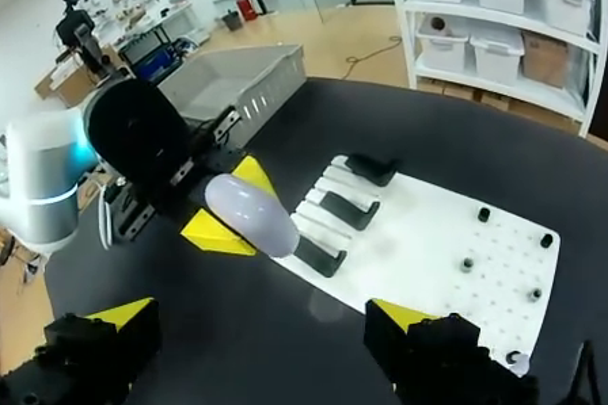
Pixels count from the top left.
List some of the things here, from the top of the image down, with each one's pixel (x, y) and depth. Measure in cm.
white storage bin: [445, 50]; 118.8 cm
gray plastic crate: [257, 81]; 42.0 cm
cardboard box: [80, 83]; 235.9 cm
white pegboard: [432, 249]; 24.3 cm

